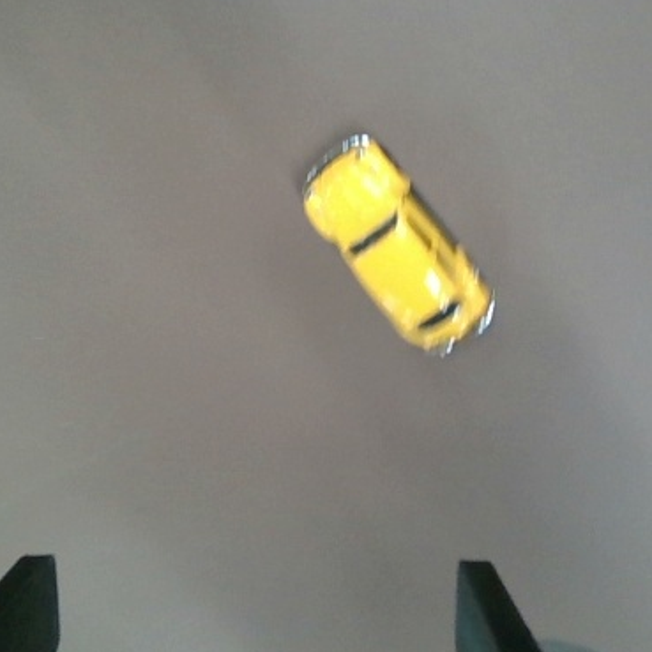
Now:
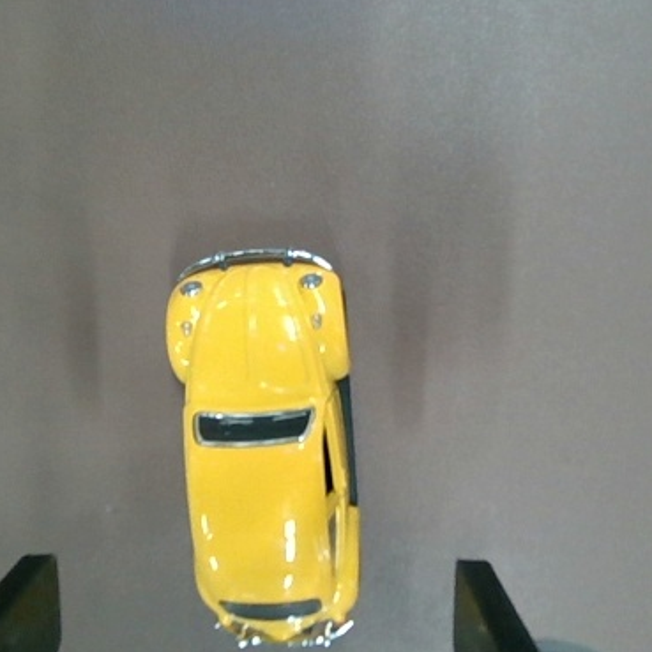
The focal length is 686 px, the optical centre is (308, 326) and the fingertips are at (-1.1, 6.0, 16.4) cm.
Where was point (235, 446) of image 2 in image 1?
[372, 249]
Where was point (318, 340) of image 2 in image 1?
[382, 179]
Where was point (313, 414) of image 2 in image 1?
[398, 212]
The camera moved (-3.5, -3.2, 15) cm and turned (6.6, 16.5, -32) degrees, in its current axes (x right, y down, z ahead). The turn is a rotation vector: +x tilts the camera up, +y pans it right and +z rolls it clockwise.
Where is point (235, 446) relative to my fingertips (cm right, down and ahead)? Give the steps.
In image 1: (372, 249)
Lens distortion: small
With the camera's turn undone = (372, 249) rotated by (-6.6, -16.5, 32) degrees = (193, 316)
Parallax in y = 316 - 446 = -130 px
Pixels from centre = 316 - 326 = -10 px
Depth = (focal length * move down - pixels from centre * move ahead) / parallax = (686 * (-3.2) - (-10) * 15) / (-130) = (-2195.2 - (-150)) / (-130) = -2045.2 / (-130) = 15.7 cm
Right of the camera = (x - centre x) * depth / focal length = (235 - 308) * 15.7 / 686 = -1.7 cm
Down from the camera = (y - centre y) * depth / focal length = (446 - 326) * 15.7 / 686 = 2.7 cm
Offset = (right, down, depth) - fingertips = (-1.7, 2.7, 15.7) - (-1.1, 6.0, 16.4) = (-0.6, -3.3, -0.7) cm
Would closing now pinch that exact spot? no
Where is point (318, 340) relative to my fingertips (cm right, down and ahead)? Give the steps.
In image 1: (382, 179)
Lens distortion: small
With the camera's turn undone = (382, 179) rotated by (-6.6, -16.5, 32) degrees = (238, 263)
Parallax in x = 238 - 318 = -80 px
Pixels from centre = 238 - 308 = -70 px
Depth = (focal length * move right - pixels from centre * move ahead) / parallax = (686 * (-3.5) - (-70) * 15) / (-80) = (-2401 - (-1050)) / (-80) = -1351 / (-80) = 16.9 cm
Right of the camera = (x - centre x) * depth / focal length = (318 - 308) * 16.9 / 686 = 0.2 cm
Down from the camera = (y - centre y) * depth / focal length = (340 - 326) * 16.9 / 686 = 0.3 cm
Offset = (right, down, depth) - fingertips = (0.2, 0.3, 16.9) - (-1.1, 6.0, 16.4) = (1.3, -5.7, 0.5) cm
Would closing now pinch that exact spot? no
